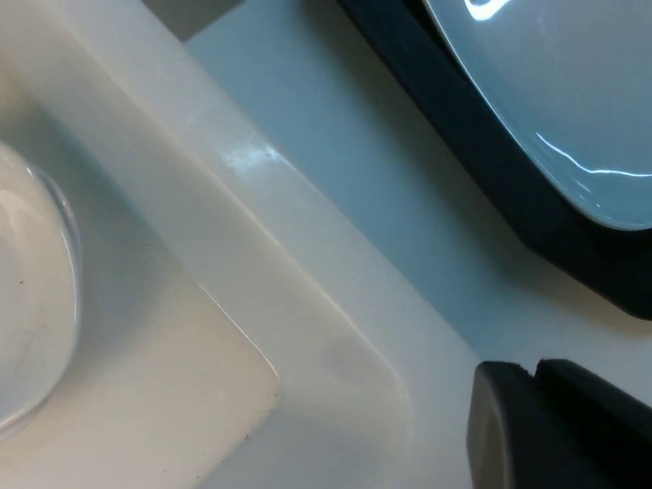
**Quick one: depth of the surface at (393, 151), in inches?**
12.4 inches

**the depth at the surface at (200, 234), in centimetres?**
21.1 centimetres

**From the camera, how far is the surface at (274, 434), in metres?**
0.277 metres

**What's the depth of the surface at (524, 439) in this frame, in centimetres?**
9.2 centimetres

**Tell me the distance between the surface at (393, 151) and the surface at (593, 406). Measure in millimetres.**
228 millimetres

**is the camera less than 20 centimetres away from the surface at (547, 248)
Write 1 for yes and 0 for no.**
0

